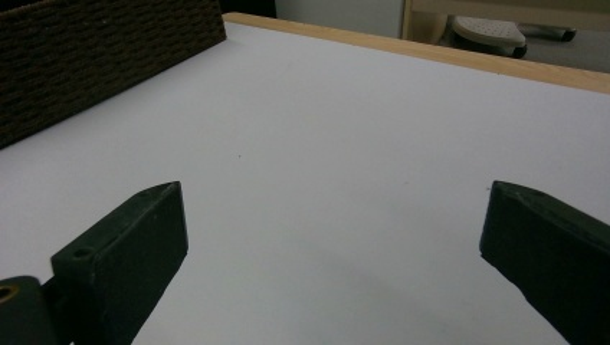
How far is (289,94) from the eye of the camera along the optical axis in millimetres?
385

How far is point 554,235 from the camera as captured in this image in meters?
0.072

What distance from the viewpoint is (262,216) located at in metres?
0.250

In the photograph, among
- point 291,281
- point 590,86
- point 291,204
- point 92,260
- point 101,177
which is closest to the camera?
point 92,260

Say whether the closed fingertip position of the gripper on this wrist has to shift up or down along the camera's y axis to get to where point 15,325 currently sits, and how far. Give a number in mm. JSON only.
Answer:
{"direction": "down", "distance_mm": 17}

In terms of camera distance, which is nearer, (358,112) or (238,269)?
(238,269)

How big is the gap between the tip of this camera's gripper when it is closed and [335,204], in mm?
140

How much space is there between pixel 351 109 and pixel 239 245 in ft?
0.637

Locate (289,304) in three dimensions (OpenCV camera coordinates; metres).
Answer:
(-0.009, 0.083, 0.196)

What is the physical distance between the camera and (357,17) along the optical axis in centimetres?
147.8

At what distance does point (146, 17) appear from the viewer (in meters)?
0.426

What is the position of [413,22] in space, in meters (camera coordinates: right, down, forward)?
(0.497, -0.683, 1.416)

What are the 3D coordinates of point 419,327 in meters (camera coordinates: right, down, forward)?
(0.065, 0.088, 0.177)

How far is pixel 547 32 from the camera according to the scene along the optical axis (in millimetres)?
1627

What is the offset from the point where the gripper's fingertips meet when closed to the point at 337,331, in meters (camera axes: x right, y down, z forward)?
(0.010, 0.086, 0.068)

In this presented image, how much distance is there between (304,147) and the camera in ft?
1.007

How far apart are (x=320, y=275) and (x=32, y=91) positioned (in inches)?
15.52

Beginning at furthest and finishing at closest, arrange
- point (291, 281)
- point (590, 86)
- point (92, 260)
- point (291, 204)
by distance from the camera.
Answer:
point (590, 86) > point (291, 204) > point (291, 281) > point (92, 260)

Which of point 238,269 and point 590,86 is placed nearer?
point 238,269

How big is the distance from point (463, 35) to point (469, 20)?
94 mm

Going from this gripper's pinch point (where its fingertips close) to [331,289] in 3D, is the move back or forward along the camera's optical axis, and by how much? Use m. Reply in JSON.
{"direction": "forward", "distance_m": 0.087}

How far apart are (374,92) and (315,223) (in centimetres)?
19.7

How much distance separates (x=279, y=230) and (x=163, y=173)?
0.463 ft

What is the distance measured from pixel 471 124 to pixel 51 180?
1.380ft

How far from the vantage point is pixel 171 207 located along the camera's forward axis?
8.4cm

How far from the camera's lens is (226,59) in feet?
1.584

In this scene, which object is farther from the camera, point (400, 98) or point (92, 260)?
point (400, 98)
